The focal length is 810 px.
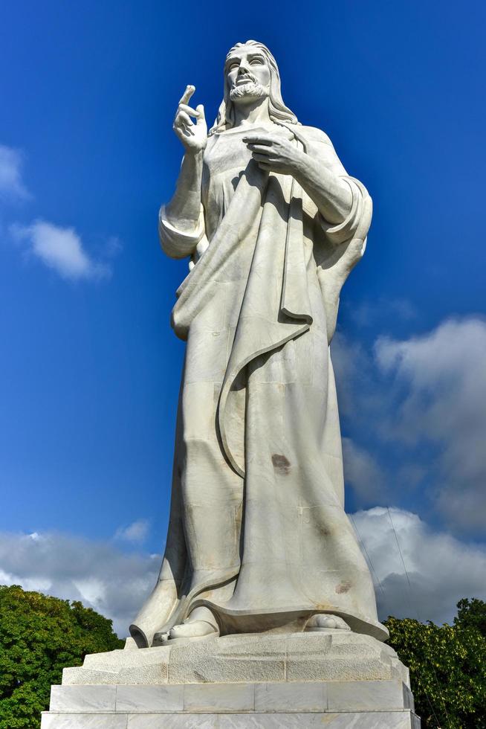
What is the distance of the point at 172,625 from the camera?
7348 millimetres

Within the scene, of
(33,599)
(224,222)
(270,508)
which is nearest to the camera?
(270,508)

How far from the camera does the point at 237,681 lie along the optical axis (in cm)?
646

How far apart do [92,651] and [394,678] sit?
39102 mm

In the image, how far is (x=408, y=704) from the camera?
21.2ft

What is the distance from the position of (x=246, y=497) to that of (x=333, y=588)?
1140mm

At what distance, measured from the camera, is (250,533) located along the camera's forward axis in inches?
289

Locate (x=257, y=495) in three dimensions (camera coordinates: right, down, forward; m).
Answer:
(0.13, 1.21, 7.51)

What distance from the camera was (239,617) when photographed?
6.91m

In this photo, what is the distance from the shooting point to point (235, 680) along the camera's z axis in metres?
6.46

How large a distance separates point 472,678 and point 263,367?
93.1 ft

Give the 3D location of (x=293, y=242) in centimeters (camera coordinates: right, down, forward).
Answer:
(55, -133, 878)

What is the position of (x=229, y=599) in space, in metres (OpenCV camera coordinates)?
(-0.11, 2.08, 7.14)

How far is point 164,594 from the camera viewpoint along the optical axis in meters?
7.86

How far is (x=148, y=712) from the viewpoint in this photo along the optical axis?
6.46 meters

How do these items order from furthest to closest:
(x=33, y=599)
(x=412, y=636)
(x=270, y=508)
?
(x=33, y=599)
(x=412, y=636)
(x=270, y=508)

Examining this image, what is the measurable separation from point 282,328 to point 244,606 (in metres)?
2.80

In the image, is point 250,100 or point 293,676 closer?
point 293,676

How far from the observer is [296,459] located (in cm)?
772

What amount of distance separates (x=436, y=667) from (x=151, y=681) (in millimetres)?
28477

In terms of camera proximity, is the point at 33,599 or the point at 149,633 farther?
the point at 33,599

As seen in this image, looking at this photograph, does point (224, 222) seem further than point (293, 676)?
Yes

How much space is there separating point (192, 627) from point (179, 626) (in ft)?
0.38
